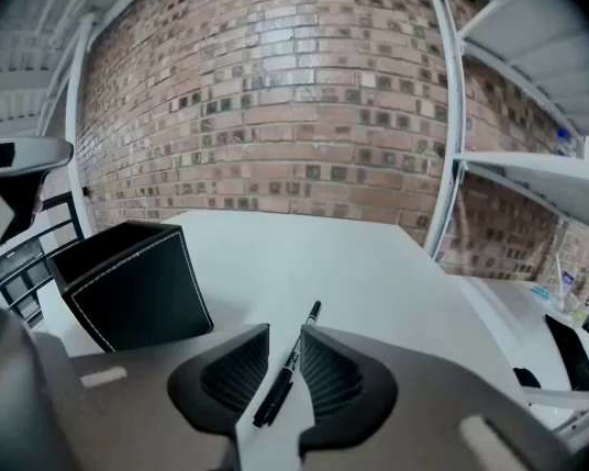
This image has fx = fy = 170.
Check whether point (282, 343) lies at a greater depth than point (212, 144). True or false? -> False.
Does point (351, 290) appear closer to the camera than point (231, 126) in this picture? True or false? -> True.
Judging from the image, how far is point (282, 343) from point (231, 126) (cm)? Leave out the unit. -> 62.7
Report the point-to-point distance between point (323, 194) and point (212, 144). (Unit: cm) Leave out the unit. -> 43.9
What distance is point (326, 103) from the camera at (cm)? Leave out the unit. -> 42.0
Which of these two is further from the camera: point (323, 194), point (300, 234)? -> point (323, 194)
